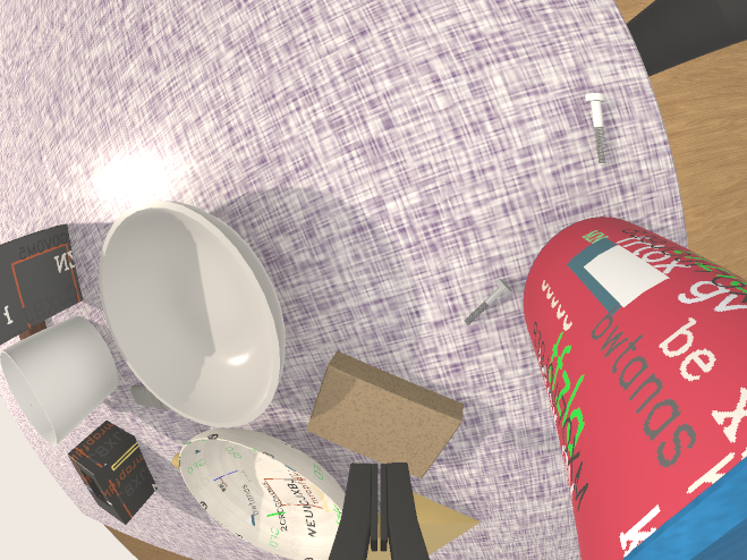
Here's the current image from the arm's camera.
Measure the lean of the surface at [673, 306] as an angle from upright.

0 deg.

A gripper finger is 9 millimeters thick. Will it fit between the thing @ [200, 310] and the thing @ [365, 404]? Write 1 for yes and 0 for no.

1

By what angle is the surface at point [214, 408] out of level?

70 deg.

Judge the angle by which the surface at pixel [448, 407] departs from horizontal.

90 deg.

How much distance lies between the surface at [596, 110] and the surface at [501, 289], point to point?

79 millimeters.

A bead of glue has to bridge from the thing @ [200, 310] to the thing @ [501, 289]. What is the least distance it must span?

73 millimeters.

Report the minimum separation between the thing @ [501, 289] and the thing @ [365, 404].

39 millimeters.

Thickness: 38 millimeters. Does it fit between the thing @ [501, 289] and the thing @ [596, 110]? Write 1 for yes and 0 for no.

1

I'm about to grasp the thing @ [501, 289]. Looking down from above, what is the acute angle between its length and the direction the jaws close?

51 deg.

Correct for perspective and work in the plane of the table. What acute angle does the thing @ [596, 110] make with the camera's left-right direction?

81 deg.

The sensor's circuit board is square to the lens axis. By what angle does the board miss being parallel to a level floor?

23 deg.

